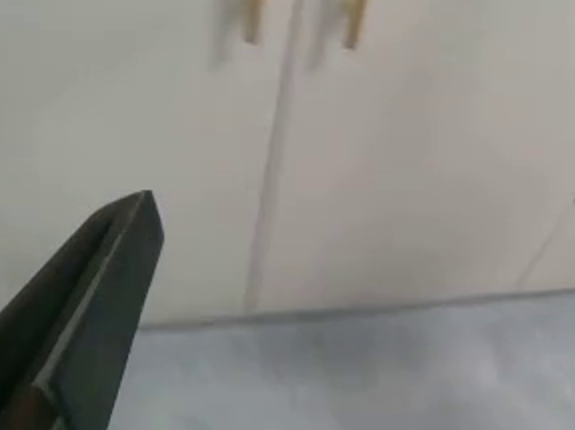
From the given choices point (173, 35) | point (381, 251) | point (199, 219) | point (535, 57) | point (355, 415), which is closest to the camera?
point (173, 35)

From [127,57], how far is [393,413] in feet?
2.105

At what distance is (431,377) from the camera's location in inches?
38.37

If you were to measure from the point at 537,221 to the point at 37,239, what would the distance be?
568 mm

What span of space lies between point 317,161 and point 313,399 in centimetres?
42.5

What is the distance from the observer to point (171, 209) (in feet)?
2.176

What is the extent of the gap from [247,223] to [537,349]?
0.609 meters

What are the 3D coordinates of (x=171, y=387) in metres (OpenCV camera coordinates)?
(-0.155, 0.235, 0.902)

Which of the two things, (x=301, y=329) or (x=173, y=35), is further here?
(x=301, y=329)

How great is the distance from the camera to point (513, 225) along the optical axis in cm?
78.8

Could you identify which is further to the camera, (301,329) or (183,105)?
(301,329)

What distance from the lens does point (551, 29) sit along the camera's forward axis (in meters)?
0.560

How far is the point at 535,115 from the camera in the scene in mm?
640

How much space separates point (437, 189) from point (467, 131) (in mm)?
85

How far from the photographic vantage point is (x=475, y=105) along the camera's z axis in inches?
24.25

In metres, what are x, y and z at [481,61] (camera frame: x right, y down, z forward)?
(0.174, -0.138, 0.575)

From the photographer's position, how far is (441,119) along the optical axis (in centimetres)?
62.2

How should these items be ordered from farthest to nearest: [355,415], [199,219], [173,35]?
[355,415] > [199,219] > [173,35]

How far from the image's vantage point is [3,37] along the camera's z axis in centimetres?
49.4

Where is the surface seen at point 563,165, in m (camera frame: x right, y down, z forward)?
(0.312, -0.057, 0.712)

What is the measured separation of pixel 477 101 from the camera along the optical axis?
61.2 cm

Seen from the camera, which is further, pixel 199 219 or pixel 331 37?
pixel 199 219

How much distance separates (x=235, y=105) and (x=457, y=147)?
23.5 centimetres
